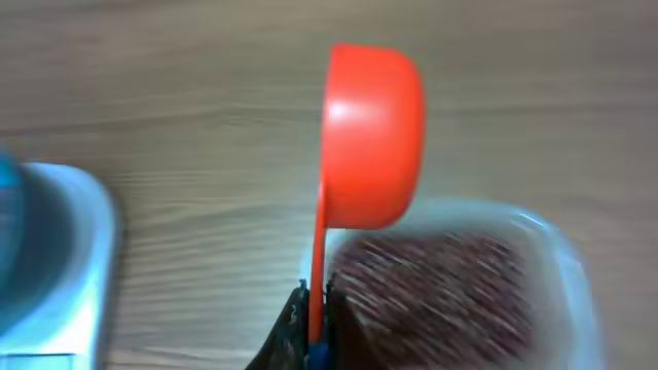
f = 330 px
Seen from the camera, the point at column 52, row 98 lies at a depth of 37 centimeters.
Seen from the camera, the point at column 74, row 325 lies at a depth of 27 centimeters.
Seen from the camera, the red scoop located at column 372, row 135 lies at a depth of 9 centimeters.
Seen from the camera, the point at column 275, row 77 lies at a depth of 34 centimeters.
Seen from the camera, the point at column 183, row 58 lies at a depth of 36 centimeters.
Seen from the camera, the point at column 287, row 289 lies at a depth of 28 centimeters.
